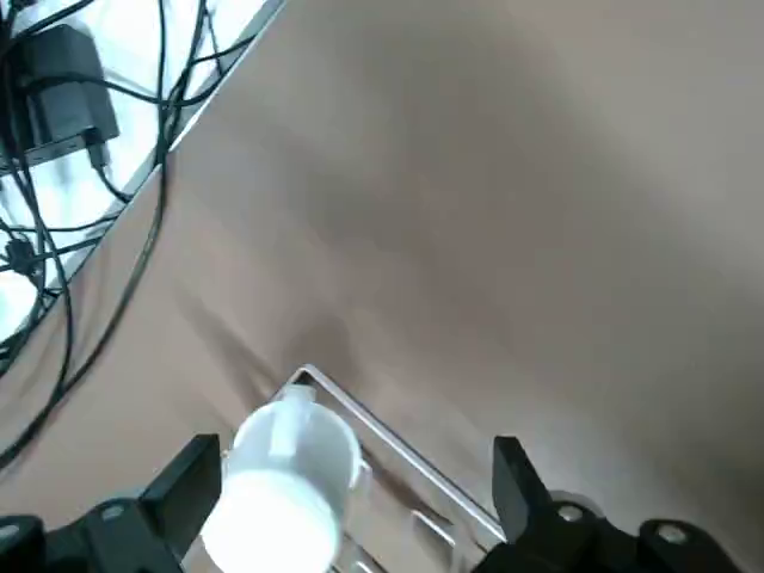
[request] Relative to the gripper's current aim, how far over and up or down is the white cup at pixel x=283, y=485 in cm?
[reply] 3.9 cm to the left, 4.4 cm down
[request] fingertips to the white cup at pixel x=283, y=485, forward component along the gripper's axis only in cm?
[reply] 4.9 cm
